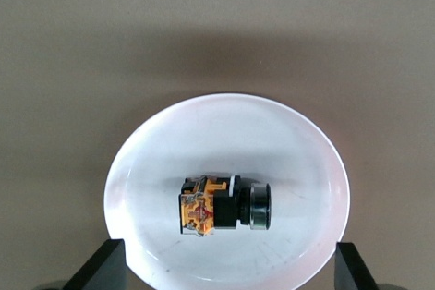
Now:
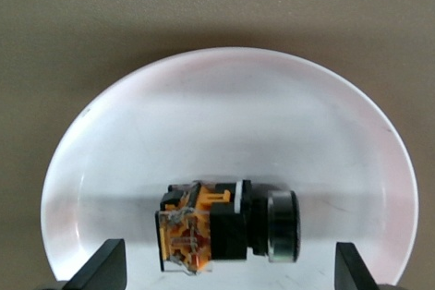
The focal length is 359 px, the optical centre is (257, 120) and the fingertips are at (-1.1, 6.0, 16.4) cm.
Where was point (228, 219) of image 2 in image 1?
[224, 200]
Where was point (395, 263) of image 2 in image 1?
[338, 234]
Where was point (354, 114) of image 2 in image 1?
[309, 134]
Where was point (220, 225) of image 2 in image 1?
[219, 204]
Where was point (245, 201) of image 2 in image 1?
[236, 189]
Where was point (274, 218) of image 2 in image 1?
[254, 200]
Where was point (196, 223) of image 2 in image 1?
[204, 202]
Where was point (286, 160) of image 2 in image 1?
[264, 162]
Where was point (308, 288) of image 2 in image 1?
[278, 252]
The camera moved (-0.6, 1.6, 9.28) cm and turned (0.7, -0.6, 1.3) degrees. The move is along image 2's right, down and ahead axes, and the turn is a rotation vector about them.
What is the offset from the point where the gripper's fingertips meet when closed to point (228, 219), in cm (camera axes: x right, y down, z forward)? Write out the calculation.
In image 1: (224, 200)
Lens distortion: small
With the camera's turn undone = (224, 200) rotated by (-0.7, 0.6, -1.3) degrees = (230, 205)
Disparity in y = 205 − 219 = -14 px
Pixels from centre = 205 − 120 = 85 px
Depth = (focal length × move down − pixels from centre × move ahead) ÷ disparity = (359 × 1.6 − 85 × 9.28) ÷ (-14) = (574.4 − 788.8) ÷ (-14) = -214.4 ÷ (-14) = 15.3 cm
Right of the camera = (x − centre x) × depth ÷ focal length = (228 − 257) × 15.3 ÷ 359 = -1.2 cm
Down from the camera = (y − centre y) × depth ÷ focal length = (219 − 120) × 15.3 ÷ 359 = 4.2 cm
Offset = (right, down, depth) − fingertips = (-1.2, 4.2, 15.3) − (-1.1, 6.0, 16.4) = (-0.1, -1.8, -1.1) cm
Between the fingers? no
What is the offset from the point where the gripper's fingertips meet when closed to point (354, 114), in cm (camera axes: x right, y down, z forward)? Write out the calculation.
In image 1: (309, 134)
Lens distortion: small
With the camera's turn undone = (309, 134) rotated by (-0.7, 0.6, -1.3) degrees = (313, 137)
Disparity in x = 313 − 354 = -41 px
Pixels from centre = 313 − 257 = 56 px
Depth = (focal length × move right − pixels from centre × move ahead) ÷ disparity = (359 × (-0.6) − 56 × 9.28) ÷ (-41) = (-215.4 − 519.68) ÷ (-41) = -735.08 ÷ (-41) = 17.9 cm
Right of the camera = (x − centre x) × depth ÷ focal length = (354 − 257) × 17.9 ÷ 359 = 4.8 cm
Down from the camera = (y − centre y) × depth ÷ focal length = (114 − 120) × 17.9 ÷ 359 = -0.3 cm
Offset = (right, down, depth) − fingertips = (4.8, -0.3, 17.9) − (-1.1, 6.0, 16.4) = (5.9, -6.3, 1.5) cm
Between the fingers? no
